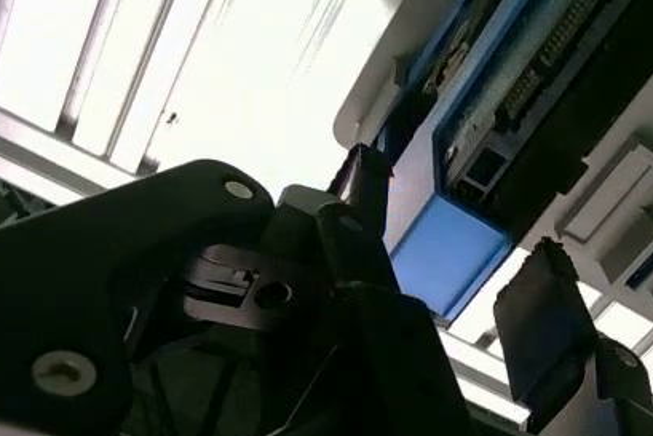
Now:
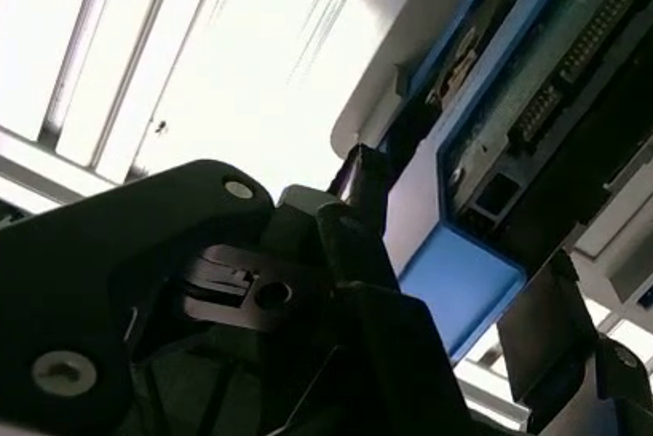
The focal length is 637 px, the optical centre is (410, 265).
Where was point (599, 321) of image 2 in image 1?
[591, 306]
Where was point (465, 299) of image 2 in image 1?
[456, 265]
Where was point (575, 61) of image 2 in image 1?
[553, 47]
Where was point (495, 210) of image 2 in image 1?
[484, 181]
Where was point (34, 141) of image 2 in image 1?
[51, 132]
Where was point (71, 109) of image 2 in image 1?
[86, 101]
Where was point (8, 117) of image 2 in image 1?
[27, 110]
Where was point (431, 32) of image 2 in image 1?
[428, 27]
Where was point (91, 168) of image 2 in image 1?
[106, 158]
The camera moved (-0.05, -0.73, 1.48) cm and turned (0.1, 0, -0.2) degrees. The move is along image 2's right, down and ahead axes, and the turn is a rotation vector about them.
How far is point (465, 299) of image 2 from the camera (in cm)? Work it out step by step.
In image 1: (456, 265)
Lens distortion: small
Without the rotation = (456, 265) rotated by (-0.1, 0, 0.2) degrees = (456, 266)
Disparity in y = 266 - 299 = -33 px
Pixels from centre = 266 - 265 = 1 px
Depth = (focal length * move down - pixels from centre * move ahead) / disparity = (637 * (-0.73) - 1 * 1.48) / (-33) = (-465.01 - 1.48) / (-33) = -466.49 / (-33) = 14.1 cm
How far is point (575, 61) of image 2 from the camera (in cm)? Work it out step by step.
In image 1: (553, 47)
Lens distortion: small
Without the rotation = (553, 47) rotated by (-0.1, 0, 0.2) degrees = (554, 49)
Disparity in x = 554 - 575 = -21 px
Pixels from centre = 554 - 410 = 144 px
Depth = (focal length * move right - pixels from centre * move ahead) / disparity = (637 * (-0.05) - 144 * 1.48) / (-21) = (-31.85 - 213.12) / (-21) = -244.97 / (-21) = 11.7 cm
